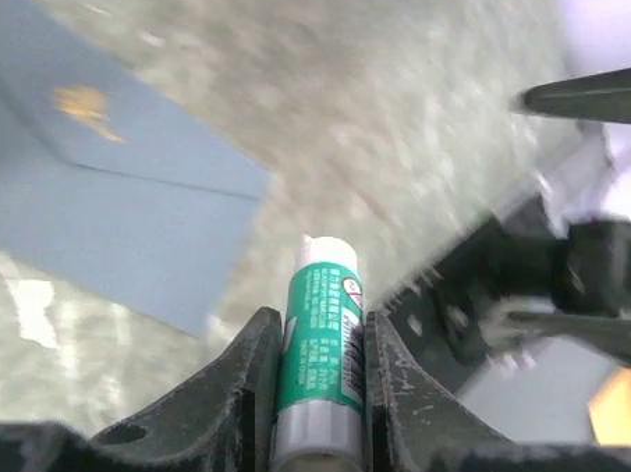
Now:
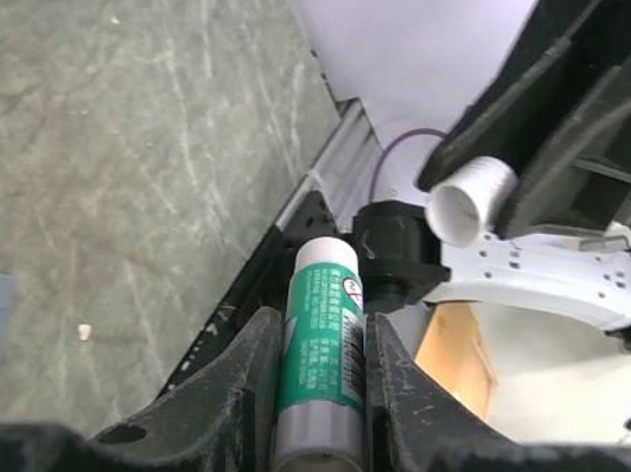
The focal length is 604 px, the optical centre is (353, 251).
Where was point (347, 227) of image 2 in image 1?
[563, 235]
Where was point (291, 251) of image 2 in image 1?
[505, 245]
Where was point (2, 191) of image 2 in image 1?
[282, 104]
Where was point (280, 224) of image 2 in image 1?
[501, 217]
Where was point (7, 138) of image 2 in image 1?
[298, 62]
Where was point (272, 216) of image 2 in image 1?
[491, 204]
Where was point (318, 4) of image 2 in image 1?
[585, 21]
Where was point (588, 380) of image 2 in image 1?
out of view
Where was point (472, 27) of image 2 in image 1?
out of view
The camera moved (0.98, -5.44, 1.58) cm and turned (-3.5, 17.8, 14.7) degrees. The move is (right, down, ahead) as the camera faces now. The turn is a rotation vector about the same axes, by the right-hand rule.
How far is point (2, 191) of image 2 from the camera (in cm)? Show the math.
In image 1: (282, 104)
Lens distortion: small
Corrected for the turn = (282, 104) rotated by (3.5, -17.8, -14.7) degrees = (30, 99)
Shift in y = 99 − 191 = -92 px
Pixels from centre = 99 − 251 = -152 px
Depth = (focal length × move down − pixels from centre × move ahead) / shift = (604 × (-5.44) − (-152) × 1.58) / (-92) = (-3285.76 − (-240.16)) / (-92) = -3045.6 / (-92) = 33.1 cm
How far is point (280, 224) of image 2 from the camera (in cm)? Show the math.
In image 1: (501, 217)
Lens distortion: small
Corrected for the turn = (501, 217) rotated by (3.5, -17.8, -14.7) degrees = (295, 169)
Shift in y = 169 − 224 = -55 px
Pixels from centre = 169 − 251 = -82 px
Depth = (focal length × move down − pixels from centre × move ahead) / shift = (604 × (-5.44) − (-82) × 1.58) / (-55) = (-3285.76 − (-129.56)) / (-55) = -3156.2 / (-55) = 57.4 cm
